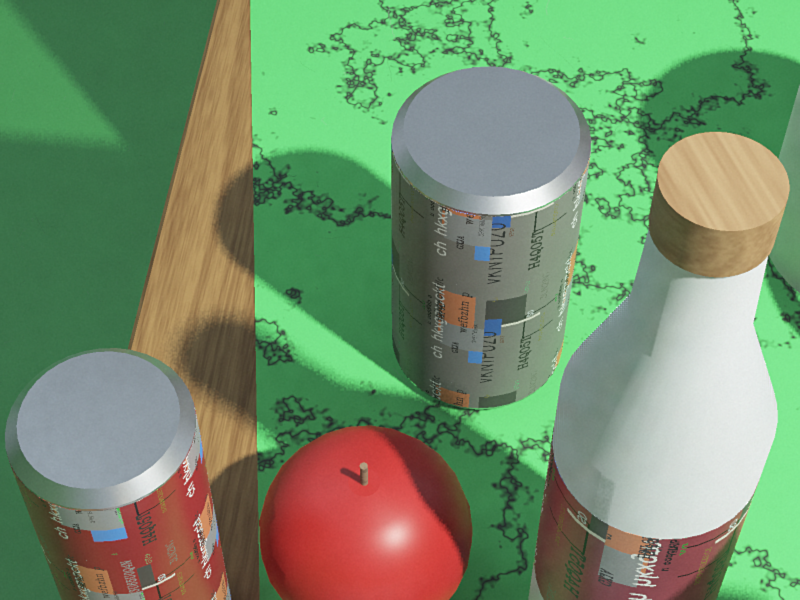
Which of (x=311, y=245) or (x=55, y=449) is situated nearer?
(x=55, y=449)

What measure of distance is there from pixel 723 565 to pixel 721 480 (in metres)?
0.062

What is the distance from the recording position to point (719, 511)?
17.01 inches

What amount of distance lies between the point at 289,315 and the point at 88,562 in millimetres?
192

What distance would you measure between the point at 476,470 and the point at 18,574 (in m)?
0.736

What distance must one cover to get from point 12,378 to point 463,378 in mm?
835

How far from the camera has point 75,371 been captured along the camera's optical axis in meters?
0.449

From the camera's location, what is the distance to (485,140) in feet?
1.698

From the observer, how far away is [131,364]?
451 mm

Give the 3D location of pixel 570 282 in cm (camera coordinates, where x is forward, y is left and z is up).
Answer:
(56.7, -6.1, 0.6)

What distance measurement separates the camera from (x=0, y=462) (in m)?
1.288

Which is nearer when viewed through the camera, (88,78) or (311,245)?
(311,245)

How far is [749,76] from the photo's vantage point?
70.5cm

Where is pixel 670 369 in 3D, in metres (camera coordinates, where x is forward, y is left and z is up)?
(0.398, -0.068, -0.017)

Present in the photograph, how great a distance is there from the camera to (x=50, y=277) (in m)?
1.401

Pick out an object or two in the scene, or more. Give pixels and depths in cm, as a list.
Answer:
- bottle [669, 394]: 40.2 cm

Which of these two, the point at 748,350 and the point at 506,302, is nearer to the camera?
the point at 748,350

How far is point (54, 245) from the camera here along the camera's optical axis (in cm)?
142.3
